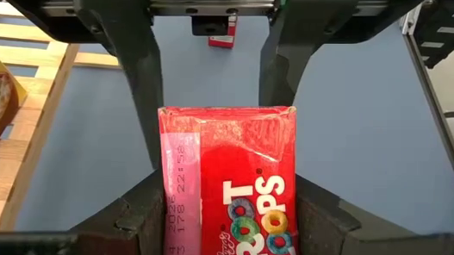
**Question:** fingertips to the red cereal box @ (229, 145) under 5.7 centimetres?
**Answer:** Yep

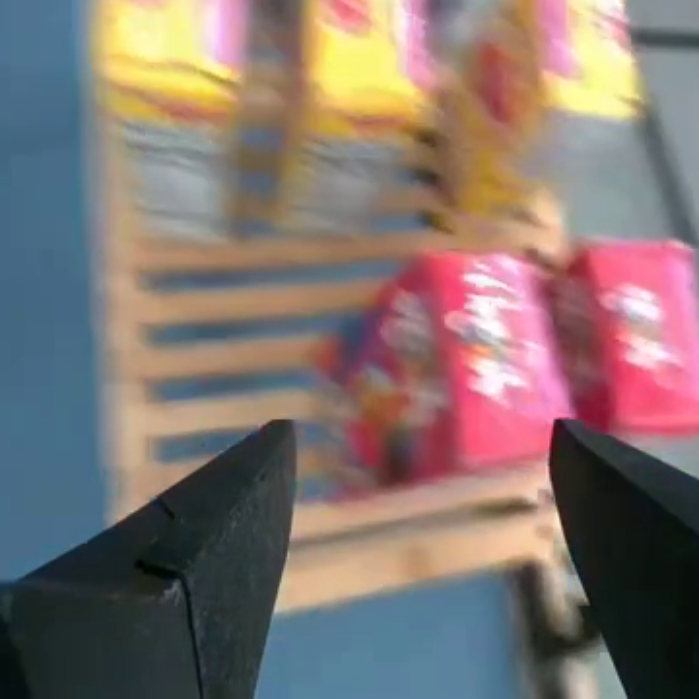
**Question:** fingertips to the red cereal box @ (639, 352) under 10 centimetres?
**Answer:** Nope

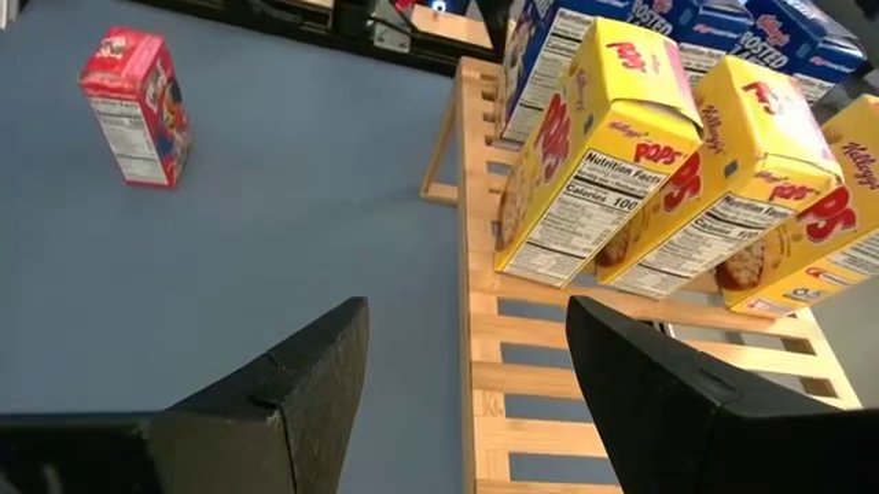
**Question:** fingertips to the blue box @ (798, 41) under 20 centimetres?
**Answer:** Nope

